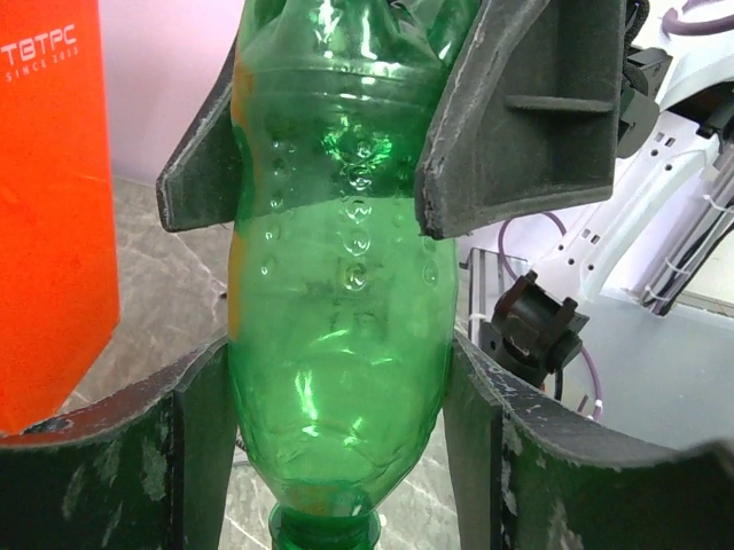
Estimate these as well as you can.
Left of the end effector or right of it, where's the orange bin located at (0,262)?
Left
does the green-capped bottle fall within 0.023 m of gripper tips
No
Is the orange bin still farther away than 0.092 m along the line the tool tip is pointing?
Yes
